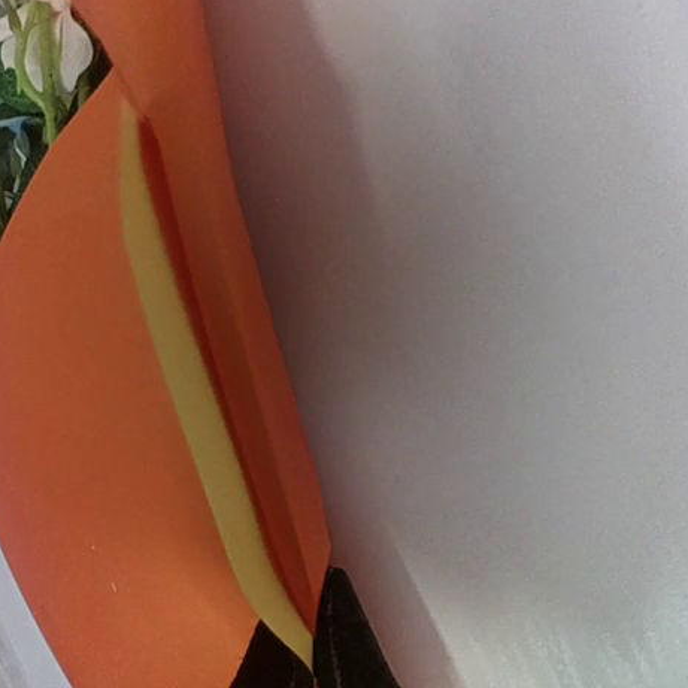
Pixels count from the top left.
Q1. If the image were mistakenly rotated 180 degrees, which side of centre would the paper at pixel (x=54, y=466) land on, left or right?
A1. right

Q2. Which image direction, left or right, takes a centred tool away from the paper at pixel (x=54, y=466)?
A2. right

